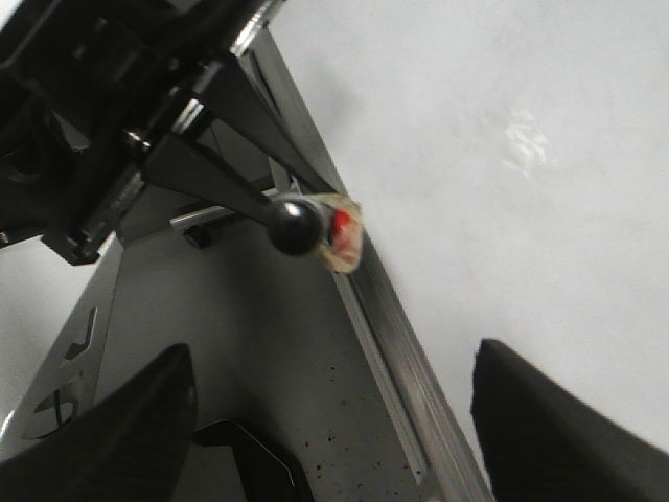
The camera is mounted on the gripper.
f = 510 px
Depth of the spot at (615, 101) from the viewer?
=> approx. 207 mm
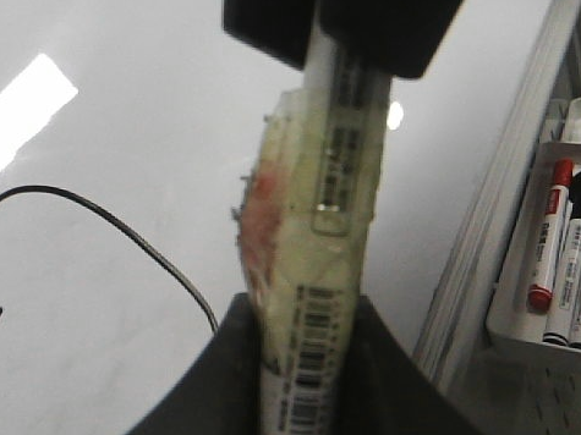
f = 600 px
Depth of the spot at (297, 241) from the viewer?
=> approx. 92 mm
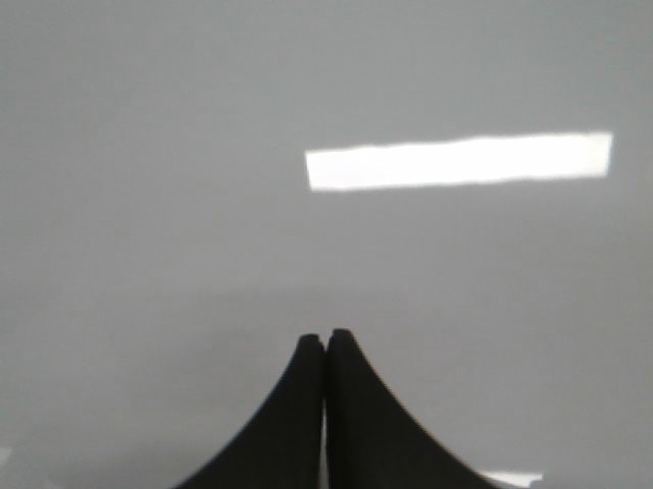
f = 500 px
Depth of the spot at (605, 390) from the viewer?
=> approx. 192 mm
